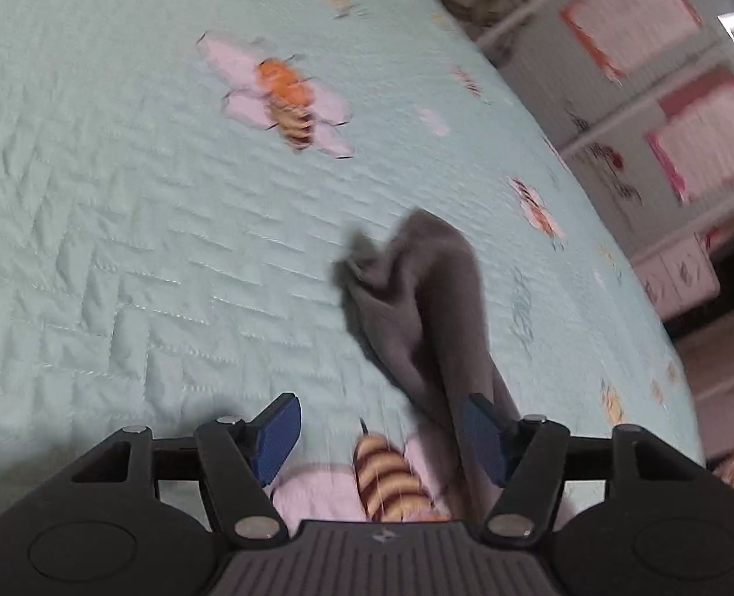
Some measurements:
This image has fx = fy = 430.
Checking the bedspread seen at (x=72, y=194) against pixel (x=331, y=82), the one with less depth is the bedspread seen at (x=72, y=194).
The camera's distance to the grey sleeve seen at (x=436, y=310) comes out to 25.8 cm.
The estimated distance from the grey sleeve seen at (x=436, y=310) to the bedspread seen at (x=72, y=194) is 21.5 cm.
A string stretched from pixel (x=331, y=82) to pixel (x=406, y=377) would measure 31.4 cm.
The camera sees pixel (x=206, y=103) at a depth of 26.8 cm.
